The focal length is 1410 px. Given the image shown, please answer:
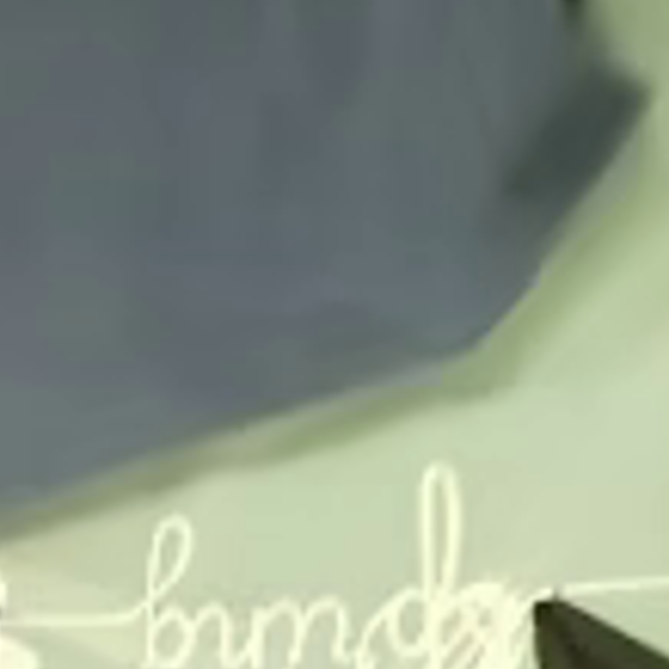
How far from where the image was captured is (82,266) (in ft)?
0.943

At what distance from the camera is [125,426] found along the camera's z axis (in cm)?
29.8

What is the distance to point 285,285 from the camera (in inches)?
10.42

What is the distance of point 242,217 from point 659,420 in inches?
3.32

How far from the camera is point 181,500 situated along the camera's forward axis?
0.978 feet

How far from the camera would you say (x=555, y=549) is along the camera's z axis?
257 mm

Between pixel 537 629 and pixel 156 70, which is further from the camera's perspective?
pixel 156 70

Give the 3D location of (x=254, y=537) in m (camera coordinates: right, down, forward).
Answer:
(-0.017, 0.042, 0.292)

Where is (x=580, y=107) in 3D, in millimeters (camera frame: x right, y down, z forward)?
(39, -36, 225)

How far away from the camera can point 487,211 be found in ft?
0.788

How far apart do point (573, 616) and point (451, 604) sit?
86 mm

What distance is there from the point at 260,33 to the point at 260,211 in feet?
0.108

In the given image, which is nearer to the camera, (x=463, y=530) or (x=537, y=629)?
(x=537, y=629)

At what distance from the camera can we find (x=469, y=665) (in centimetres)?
27.7

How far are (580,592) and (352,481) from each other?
1.88 inches

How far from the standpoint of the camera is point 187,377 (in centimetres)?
28.5

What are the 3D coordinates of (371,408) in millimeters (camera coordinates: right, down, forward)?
(7, 14, 266)

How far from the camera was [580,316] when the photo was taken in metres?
0.239

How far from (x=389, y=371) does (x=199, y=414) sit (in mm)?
47

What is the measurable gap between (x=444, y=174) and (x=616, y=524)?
6.8cm
